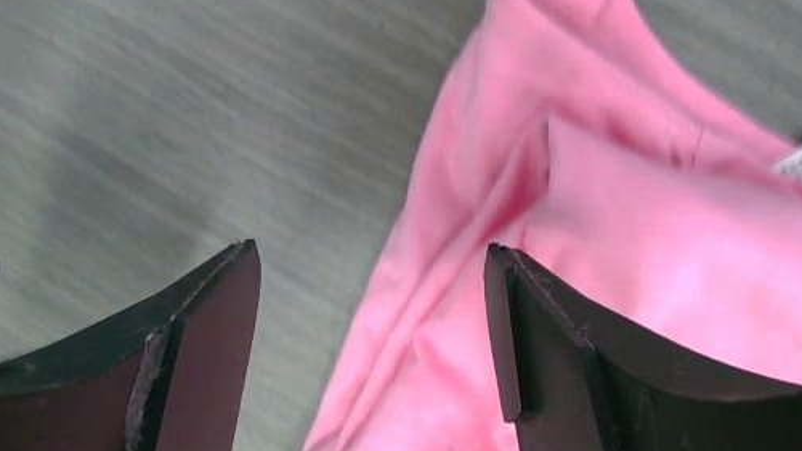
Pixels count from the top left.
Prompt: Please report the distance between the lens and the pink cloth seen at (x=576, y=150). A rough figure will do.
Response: 17 cm

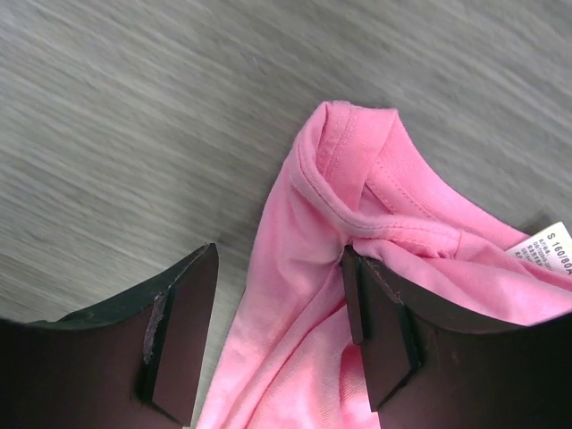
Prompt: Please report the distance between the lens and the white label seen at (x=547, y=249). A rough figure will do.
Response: 15 cm

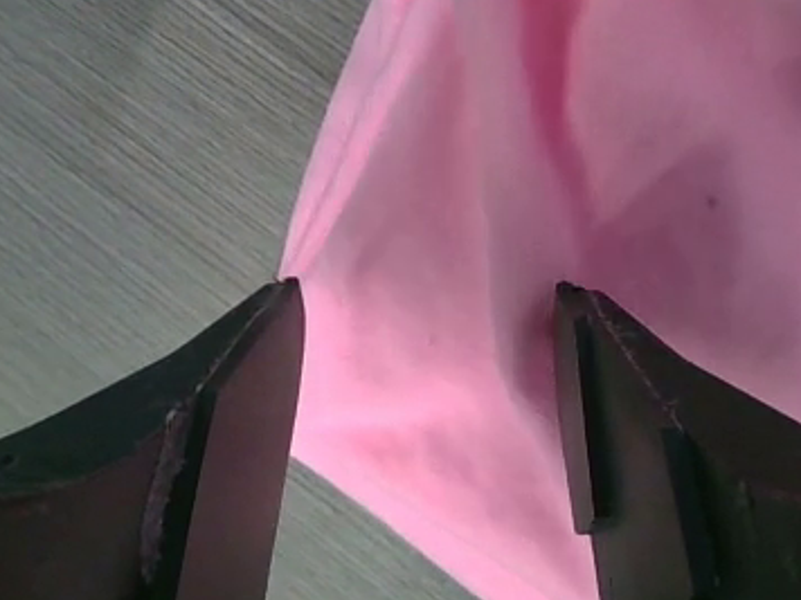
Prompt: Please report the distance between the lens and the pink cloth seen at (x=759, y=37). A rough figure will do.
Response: 13 cm

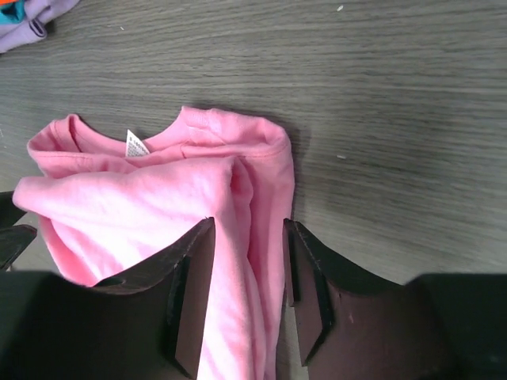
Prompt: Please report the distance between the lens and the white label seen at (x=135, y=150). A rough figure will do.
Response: 22 cm

